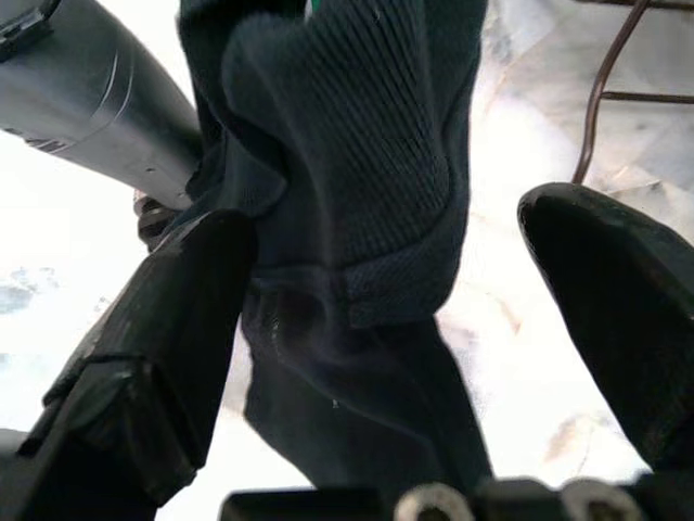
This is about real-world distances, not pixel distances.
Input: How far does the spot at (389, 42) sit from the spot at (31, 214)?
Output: Around 87.2 cm
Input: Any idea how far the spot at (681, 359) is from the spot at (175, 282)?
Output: Around 7.6 cm
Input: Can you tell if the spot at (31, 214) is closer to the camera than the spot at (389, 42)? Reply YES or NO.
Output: NO
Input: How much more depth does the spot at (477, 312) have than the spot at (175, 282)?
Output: Around 75.8 cm
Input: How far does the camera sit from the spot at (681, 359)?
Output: Around 6.3 cm
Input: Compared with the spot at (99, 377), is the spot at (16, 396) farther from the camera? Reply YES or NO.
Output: YES
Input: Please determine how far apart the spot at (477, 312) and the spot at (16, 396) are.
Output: Around 78.2 cm
